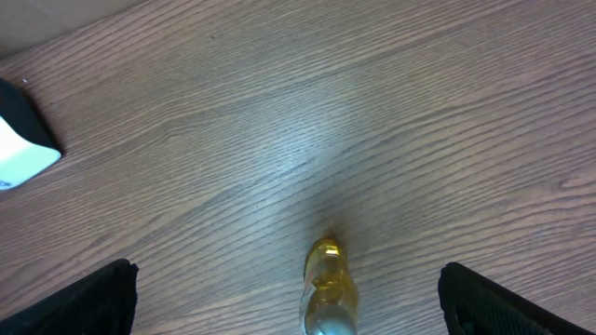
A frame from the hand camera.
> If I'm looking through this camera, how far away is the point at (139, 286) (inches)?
about 14.0 inches
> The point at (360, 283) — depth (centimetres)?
about 33.7 centimetres
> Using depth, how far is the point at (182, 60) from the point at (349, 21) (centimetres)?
about 20.4 centimetres
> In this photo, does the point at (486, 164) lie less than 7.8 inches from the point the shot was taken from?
no
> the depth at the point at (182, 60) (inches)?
about 14.2 inches
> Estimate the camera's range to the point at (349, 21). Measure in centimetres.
about 34.9 centimetres
